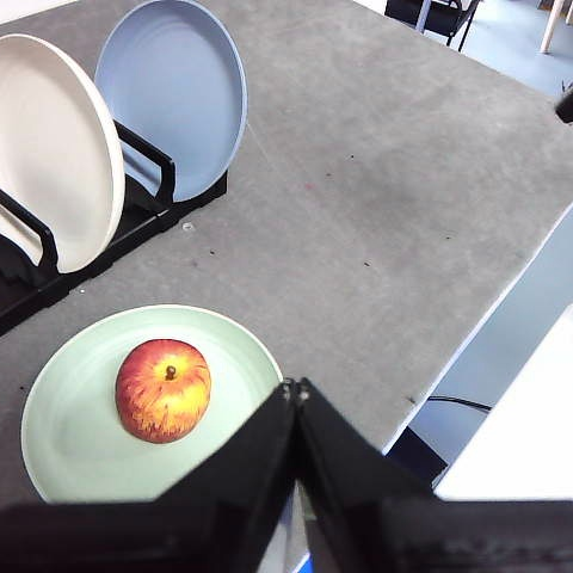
If you stood where the camera is, facing the same way, which way, right or left, would you turn your head to look straight at the apple near (164, 389)?
1: left
2: right
1: left
Should the camera swing left or right to bring the green plate near (85, 418) toward the centre of the view?
1: right
2: left
2: left
If you ran np.flipud on the photo, which side would the green plate near (85, 418) appear on, right or left?
1: left
2: right
1: left
